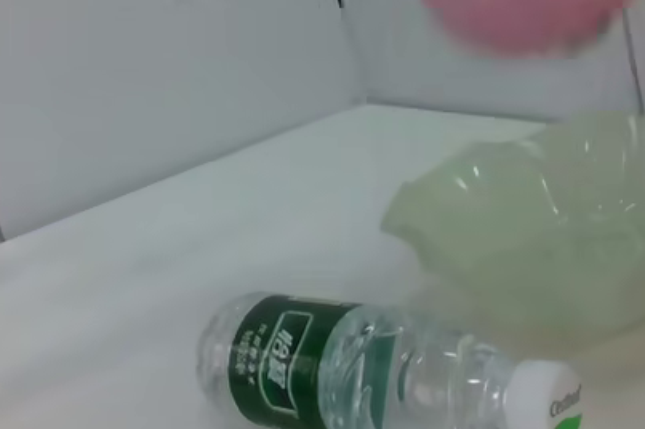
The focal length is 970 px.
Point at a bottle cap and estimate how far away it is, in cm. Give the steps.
Position in the image: (544, 391)
Edge pixels: (504, 407), (581, 407)
Apparent span = 581 - 504 = 77 px
Real span ≈ 2.8 cm
Distance = focal length * real span / apparent span = 970 * 2.8 / 77 = 35.3 cm
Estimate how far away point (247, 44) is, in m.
1.018
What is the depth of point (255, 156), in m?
0.982
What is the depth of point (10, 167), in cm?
91.4
